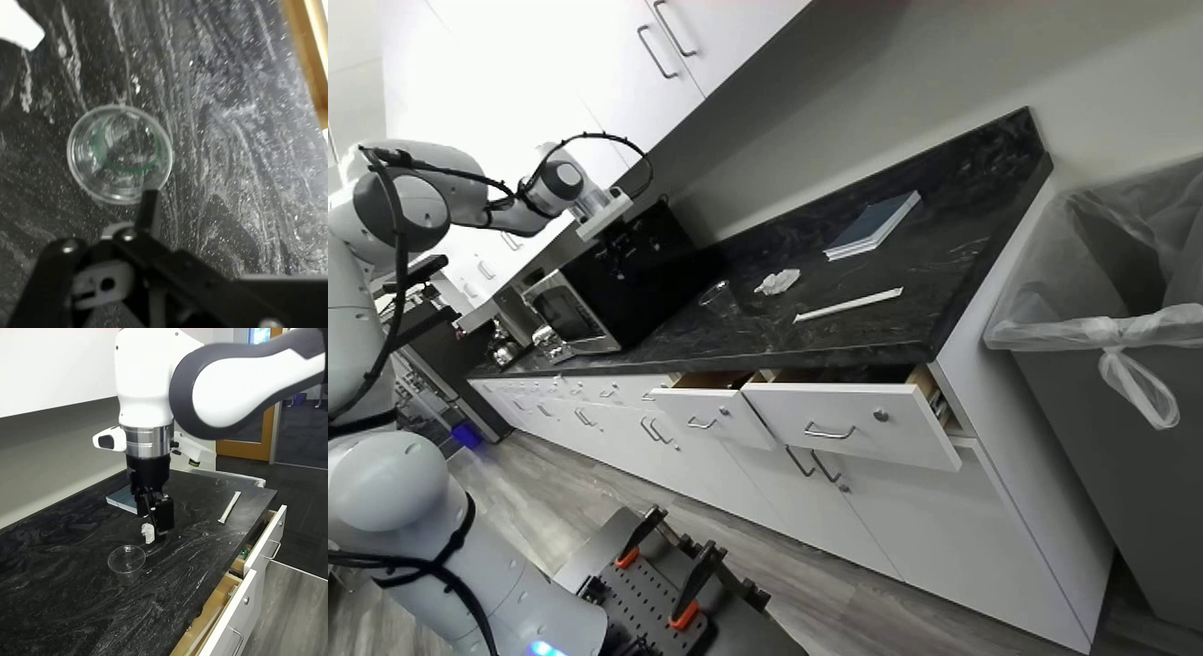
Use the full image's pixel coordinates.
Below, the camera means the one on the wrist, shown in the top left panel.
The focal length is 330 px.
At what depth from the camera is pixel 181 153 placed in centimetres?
39.3

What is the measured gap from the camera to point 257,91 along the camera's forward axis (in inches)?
13.82

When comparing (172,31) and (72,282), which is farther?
(172,31)

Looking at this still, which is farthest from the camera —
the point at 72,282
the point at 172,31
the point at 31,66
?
the point at 31,66

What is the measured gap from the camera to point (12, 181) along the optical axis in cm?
43.8

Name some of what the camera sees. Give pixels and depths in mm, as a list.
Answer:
- whole cup [119,154]: 404 mm

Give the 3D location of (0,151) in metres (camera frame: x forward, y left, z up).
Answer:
(0.423, 0.199, 0.016)

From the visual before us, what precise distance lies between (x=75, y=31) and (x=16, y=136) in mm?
147

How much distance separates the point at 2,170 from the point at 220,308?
419mm

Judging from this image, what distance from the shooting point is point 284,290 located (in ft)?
0.293

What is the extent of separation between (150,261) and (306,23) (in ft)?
1.215

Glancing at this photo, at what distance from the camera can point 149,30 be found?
341mm

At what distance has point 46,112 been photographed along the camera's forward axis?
395 mm

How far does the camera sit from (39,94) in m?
0.387

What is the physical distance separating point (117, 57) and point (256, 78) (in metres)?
0.148

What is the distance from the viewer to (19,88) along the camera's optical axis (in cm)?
38.6

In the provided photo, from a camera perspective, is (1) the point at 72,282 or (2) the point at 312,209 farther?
(2) the point at 312,209

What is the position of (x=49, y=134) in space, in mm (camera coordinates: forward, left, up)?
(406, 134, 35)
